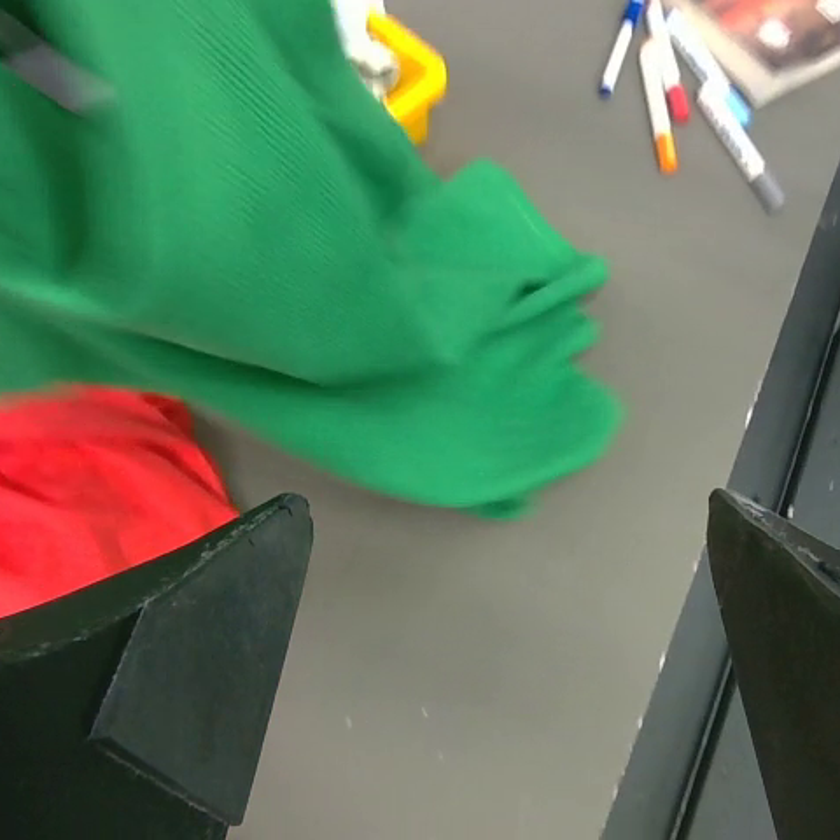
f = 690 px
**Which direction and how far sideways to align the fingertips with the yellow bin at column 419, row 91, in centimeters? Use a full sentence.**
The horizontal offset in the image from the tool tip to the yellow bin at column 419, row 91 is 5.8cm to the left.

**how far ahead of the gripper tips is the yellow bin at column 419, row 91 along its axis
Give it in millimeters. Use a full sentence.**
Measured along the approach axis, the fingertips are short of the yellow bin at column 419, row 91 by 368mm.

